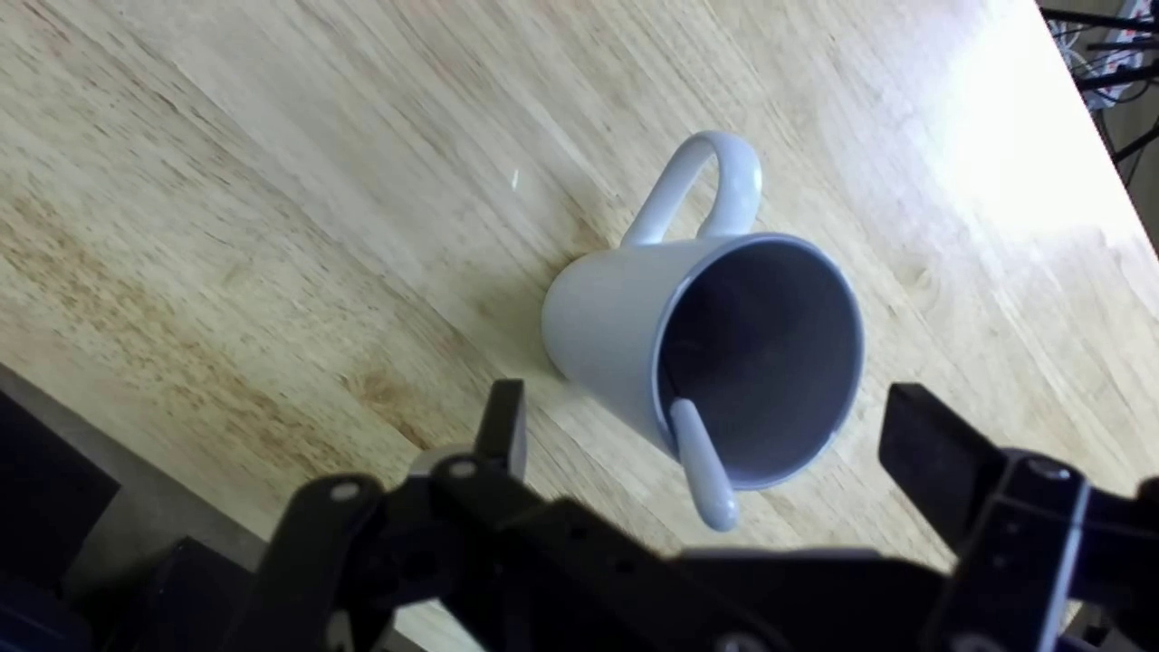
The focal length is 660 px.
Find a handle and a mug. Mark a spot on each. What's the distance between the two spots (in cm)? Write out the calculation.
Handle: at (730, 218), depth ≈ 22.4 cm
Mug: at (702, 329), depth ≈ 30.9 cm
Gap in the image plane ≈ 3.8 cm
Depth gap = 30.9 - 22.4 = 8.5 cm
Distance = sqrt(gap in the image plane^2 + depth gap^2) = sqrt(3.8^2 + 8.5^2) = 9.3 cm
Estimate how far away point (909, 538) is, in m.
0.44
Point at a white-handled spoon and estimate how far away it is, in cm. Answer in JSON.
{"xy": [713, 499], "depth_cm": 17.2}
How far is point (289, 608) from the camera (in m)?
0.08
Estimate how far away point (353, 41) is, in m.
0.27
